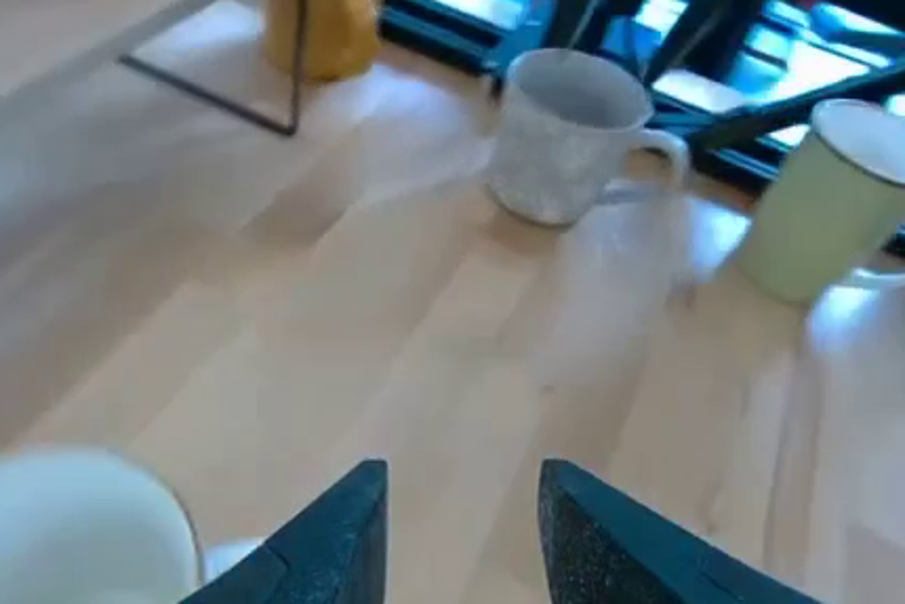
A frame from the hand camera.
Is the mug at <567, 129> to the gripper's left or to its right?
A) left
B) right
B)
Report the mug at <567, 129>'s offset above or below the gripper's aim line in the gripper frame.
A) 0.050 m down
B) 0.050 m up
B)
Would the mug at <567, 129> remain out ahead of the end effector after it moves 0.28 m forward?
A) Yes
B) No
A)
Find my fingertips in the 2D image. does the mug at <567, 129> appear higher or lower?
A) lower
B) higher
B)
